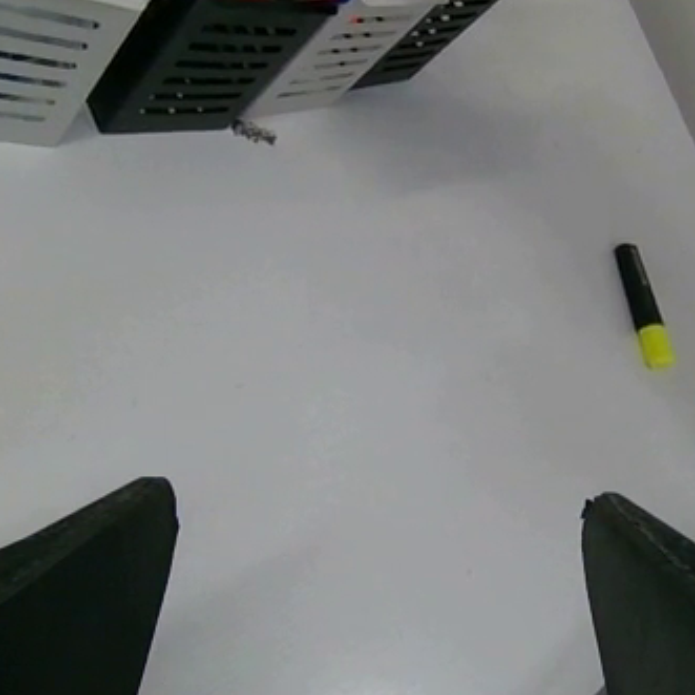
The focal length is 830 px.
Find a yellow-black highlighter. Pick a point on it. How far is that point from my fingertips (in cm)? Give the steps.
Where the fingertips would meet: at (373, 505), depth ≈ 14.9 cm
Yellow-black highlighter: at (651, 337), depth ≈ 65.3 cm
Forward = object depth − fingertip depth = 65.3 − 14.9 = 50.4 cm
Right of the fingertips ≈ 20.0 cm
Down from the fingertips ≈ -7.7 cm
Straight-line distance = √(forward² + right² + down²) = √(50.4² + 20.0² + (-7.7)²) = 54.8 cm
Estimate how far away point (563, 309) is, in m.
0.602
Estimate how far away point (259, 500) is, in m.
0.391
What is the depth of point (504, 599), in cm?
47.9
